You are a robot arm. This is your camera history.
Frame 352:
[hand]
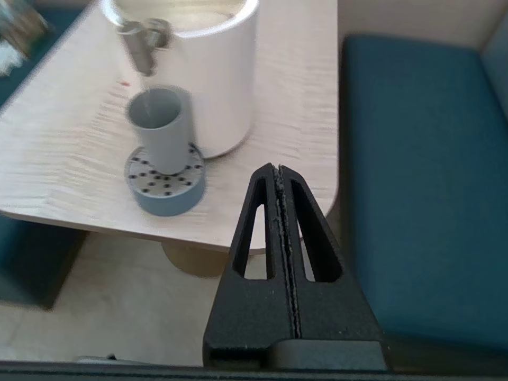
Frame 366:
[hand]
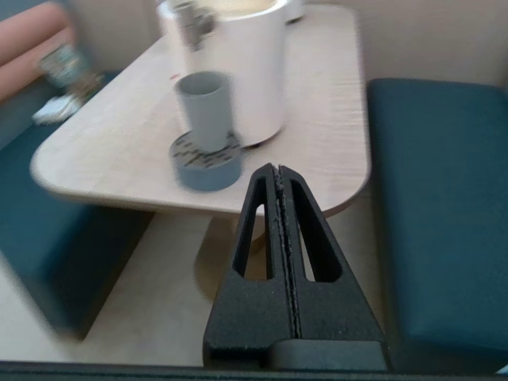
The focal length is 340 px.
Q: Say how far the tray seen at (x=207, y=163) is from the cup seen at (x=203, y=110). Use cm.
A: About 8.6 centimeters
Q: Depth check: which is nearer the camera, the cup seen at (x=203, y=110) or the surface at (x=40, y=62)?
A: The cup seen at (x=203, y=110)
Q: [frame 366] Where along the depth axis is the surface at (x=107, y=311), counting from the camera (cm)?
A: About 120.2 centimeters
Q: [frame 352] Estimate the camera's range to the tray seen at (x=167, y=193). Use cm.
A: About 49.9 centimeters
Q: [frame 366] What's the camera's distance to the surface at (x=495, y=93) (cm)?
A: About 134.5 centimeters
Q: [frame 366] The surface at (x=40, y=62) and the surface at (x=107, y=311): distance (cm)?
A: About 100.2 centimeters
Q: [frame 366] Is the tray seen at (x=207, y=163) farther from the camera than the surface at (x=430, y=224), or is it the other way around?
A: The surface at (x=430, y=224)
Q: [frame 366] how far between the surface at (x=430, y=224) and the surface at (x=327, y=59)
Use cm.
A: About 51.4 centimeters
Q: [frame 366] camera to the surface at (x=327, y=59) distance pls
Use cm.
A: About 93.4 centimeters
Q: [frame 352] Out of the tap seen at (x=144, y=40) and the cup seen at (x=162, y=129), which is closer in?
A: The tap
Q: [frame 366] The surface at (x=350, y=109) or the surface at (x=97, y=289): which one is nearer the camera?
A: The surface at (x=350, y=109)
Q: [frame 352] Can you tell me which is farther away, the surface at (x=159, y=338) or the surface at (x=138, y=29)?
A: The surface at (x=159, y=338)
